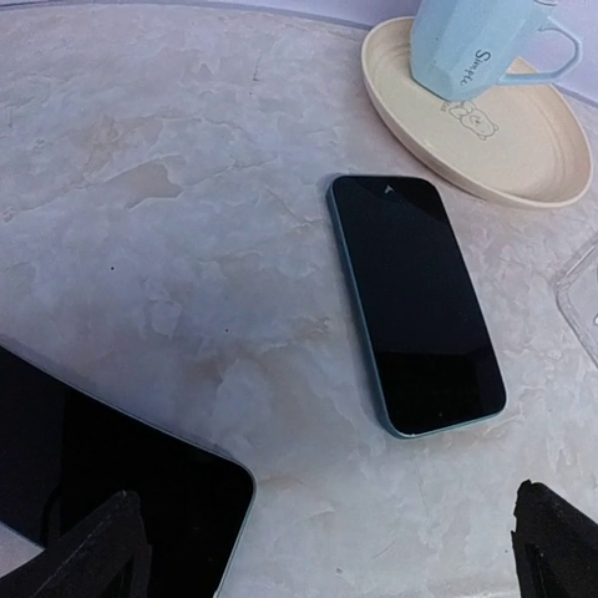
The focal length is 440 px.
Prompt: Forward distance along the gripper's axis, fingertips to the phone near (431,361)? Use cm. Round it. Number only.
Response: 11

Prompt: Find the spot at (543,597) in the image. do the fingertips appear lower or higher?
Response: higher

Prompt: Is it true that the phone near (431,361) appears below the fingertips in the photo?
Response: no

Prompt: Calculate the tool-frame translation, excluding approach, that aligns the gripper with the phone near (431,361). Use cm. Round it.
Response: right 5 and down 3

